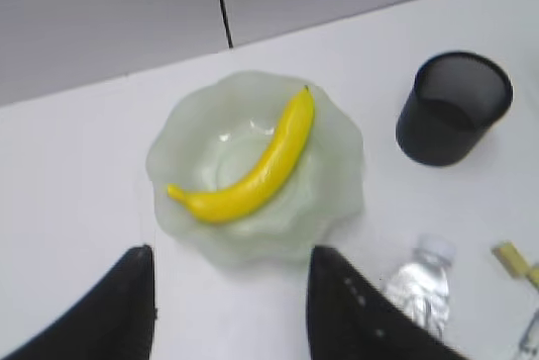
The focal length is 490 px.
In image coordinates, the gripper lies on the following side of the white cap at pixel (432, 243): left.
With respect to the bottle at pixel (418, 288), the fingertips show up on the left side of the frame.
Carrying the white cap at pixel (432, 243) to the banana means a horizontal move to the left in the frame.
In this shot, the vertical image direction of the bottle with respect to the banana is down.
